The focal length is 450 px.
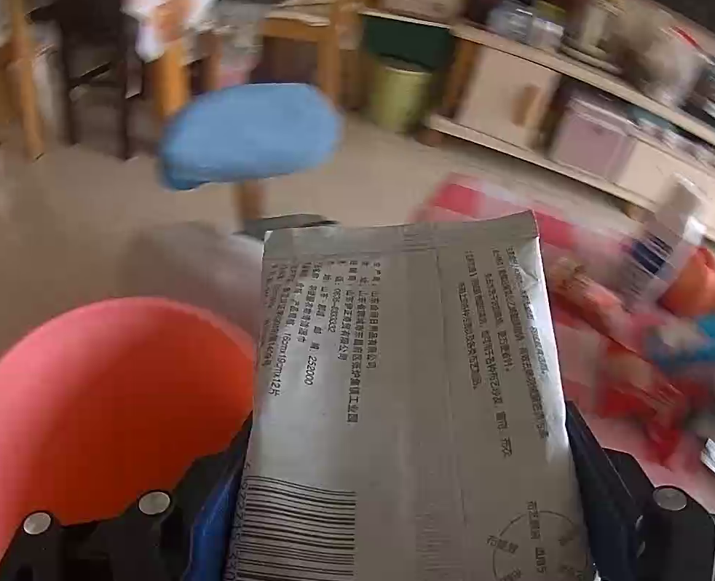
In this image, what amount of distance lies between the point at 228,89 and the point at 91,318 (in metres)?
0.407

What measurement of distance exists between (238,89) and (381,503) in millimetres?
572

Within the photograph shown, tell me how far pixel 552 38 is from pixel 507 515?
137.3 cm

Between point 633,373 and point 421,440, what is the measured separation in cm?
26.6

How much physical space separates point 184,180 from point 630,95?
125.3 centimetres

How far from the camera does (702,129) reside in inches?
41.12

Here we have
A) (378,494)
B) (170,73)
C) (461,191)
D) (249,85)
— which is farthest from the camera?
(170,73)

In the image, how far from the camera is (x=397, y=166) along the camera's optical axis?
1356 mm

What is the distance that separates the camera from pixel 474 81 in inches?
49.19

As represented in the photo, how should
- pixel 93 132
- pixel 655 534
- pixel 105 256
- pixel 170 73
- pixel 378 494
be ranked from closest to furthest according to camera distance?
pixel 655 534, pixel 378 494, pixel 105 256, pixel 170 73, pixel 93 132

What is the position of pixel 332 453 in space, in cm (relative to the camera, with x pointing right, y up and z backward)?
(-0.6, -3.5, -9.3)

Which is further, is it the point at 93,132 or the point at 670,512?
the point at 93,132

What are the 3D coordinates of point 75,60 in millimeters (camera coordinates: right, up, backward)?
(-976, 755, -1135)

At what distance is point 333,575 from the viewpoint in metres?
0.074

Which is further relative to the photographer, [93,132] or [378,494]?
[93,132]

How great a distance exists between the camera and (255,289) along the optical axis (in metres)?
0.330

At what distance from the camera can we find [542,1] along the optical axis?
1.128 m

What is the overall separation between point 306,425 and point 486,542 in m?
0.046

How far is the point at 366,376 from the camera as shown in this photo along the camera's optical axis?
108 millimetres

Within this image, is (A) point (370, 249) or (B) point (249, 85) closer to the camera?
(A) point (370, 249)

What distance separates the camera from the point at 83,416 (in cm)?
25.2

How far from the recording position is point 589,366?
31.7 cm

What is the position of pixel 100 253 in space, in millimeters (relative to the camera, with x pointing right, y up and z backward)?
(-631, 90, -960)
